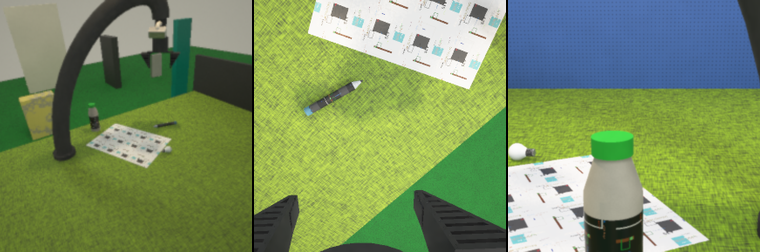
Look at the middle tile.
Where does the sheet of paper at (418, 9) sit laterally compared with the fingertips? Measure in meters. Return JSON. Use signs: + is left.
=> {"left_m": -0.106}
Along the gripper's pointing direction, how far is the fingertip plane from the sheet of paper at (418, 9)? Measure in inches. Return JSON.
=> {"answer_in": 10.6}
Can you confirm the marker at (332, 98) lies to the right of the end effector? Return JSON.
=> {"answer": false}
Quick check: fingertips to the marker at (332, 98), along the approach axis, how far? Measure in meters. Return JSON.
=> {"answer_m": 0.251}
